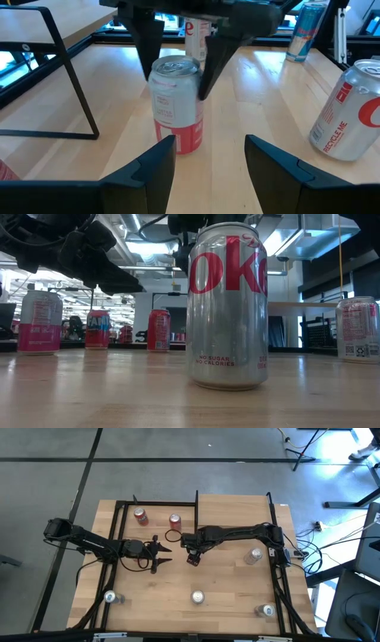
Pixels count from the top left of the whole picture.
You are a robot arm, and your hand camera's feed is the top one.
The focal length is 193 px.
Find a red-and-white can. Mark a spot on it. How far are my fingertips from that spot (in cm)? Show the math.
Where the fingertips would meet: at (209, 142), depth ~ 11.0 cm
Red-and-white can: at (175, 104), depth ~ 20.1 cm
Ahead = object depth - fingertip depth = 20.1 - 11.0 = 9.1 cm
Right of the fingertips ~ -2.7 cm
Down from the fingertips ~ -2.4 cm
Distance = sqrt(ahead**2 + right**2 + down**2) = sqrt(9.1**2 + (-2.7)**2 + (-2.4)**2) = 9.8 cm
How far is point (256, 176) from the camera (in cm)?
9.0
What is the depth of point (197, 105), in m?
0.215
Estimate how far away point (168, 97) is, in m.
0.196
